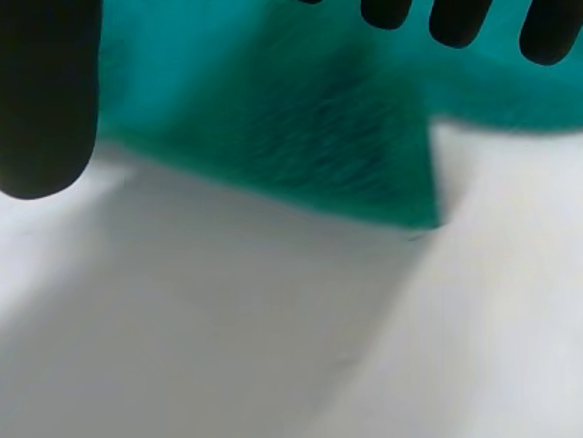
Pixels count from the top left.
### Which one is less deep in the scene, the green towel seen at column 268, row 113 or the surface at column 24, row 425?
The surface at column 24, row 425

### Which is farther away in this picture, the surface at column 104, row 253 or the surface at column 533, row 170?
The surface at column 533, row 170

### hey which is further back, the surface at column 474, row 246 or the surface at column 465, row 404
The surface at column 474, row 246

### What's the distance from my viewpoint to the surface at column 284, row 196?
Roughly 188 mm

